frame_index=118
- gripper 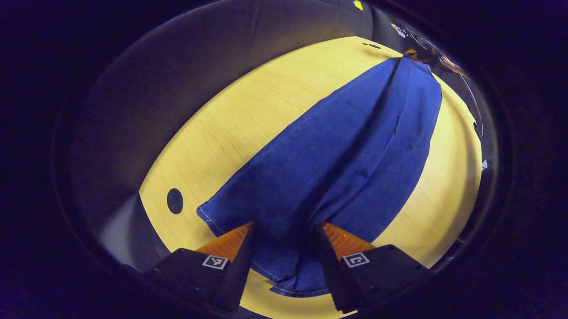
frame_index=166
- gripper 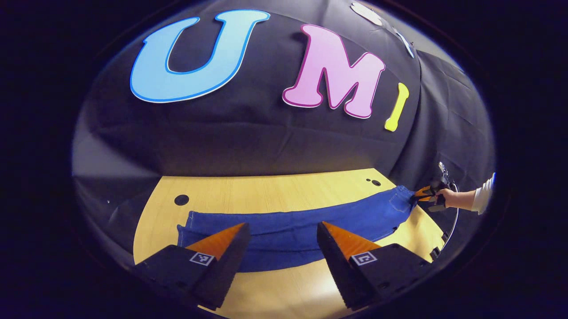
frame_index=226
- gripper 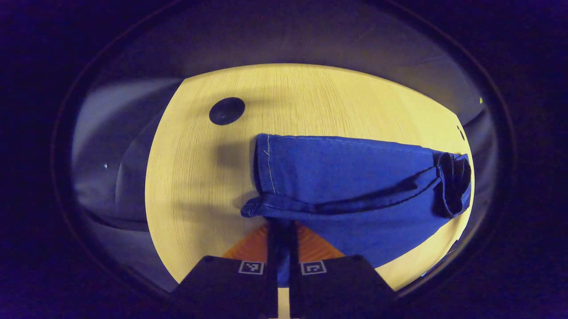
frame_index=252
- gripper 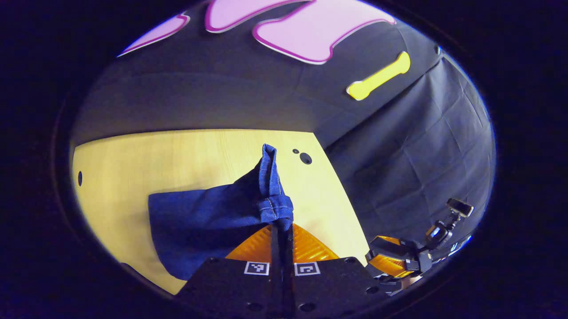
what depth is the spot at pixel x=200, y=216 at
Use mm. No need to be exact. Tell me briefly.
Maybe 212 millimetres.
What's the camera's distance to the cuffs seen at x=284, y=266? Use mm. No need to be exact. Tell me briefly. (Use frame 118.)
114 millimetres from the camera.
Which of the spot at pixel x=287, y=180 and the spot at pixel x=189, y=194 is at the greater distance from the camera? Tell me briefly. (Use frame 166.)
That would be the spot at pixel x=287, y=180.
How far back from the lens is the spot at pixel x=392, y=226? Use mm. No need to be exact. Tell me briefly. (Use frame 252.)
605 millimetres.
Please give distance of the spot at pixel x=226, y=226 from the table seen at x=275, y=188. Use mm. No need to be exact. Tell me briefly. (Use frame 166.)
Around 202 millimetres.
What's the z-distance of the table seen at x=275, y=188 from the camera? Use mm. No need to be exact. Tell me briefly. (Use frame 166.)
Its depth is about 424 millimetres.
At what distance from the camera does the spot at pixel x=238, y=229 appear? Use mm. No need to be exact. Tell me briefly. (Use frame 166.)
127 millimetres.
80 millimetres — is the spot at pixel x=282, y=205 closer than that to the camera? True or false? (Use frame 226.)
False
